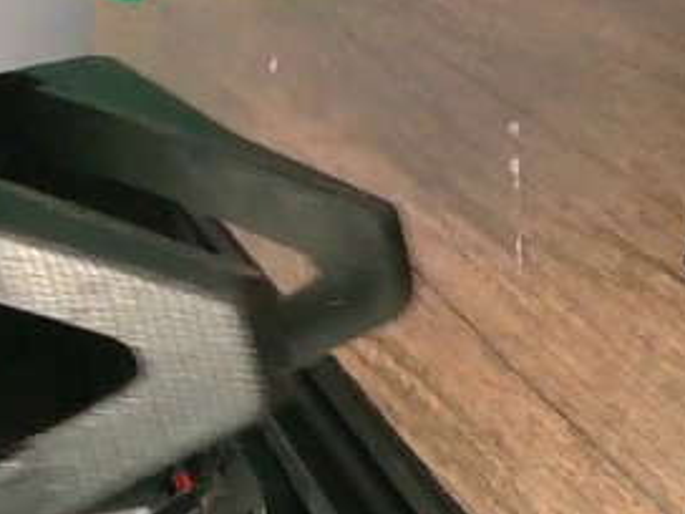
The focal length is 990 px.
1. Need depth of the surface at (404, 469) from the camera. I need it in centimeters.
27.2
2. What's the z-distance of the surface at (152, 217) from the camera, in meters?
0.169
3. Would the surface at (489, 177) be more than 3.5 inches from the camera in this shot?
Yes
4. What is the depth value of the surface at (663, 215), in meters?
0.168
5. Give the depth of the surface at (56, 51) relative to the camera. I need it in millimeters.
638
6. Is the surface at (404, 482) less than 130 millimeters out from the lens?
No
